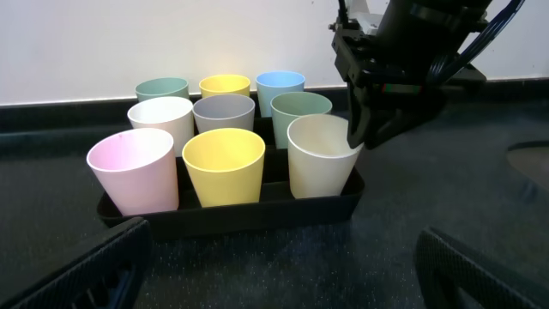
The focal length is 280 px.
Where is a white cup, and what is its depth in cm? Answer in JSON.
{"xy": [313, 176], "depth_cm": 26.5}
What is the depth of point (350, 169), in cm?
27.6
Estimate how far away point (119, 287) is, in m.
0.091
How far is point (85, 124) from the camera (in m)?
0.475
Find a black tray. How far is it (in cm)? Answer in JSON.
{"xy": [279, 211], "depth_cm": 26.9}
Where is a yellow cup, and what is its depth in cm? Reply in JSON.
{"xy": [224, 153], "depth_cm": 30.0}
